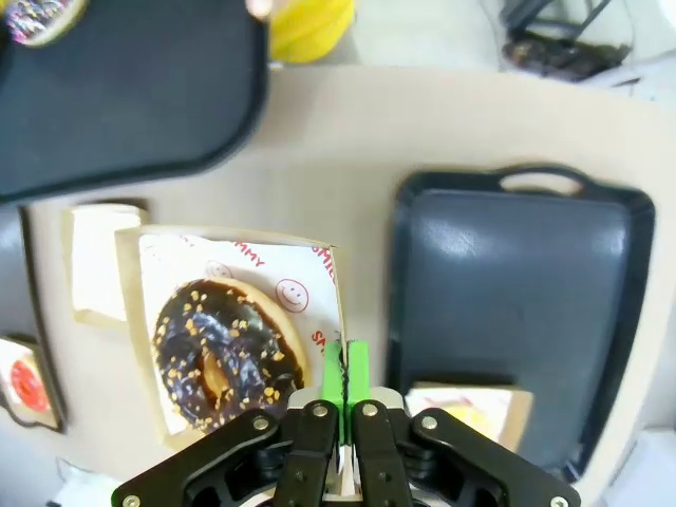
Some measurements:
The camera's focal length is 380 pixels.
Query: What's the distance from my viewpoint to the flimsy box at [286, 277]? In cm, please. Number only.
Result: 15.8
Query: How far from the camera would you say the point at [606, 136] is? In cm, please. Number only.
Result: 31.9
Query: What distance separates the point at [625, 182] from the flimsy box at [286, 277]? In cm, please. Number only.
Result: 38.2
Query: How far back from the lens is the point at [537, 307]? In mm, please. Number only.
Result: 361
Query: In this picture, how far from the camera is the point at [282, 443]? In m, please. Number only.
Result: 0.095
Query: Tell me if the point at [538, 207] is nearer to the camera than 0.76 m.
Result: Yes.
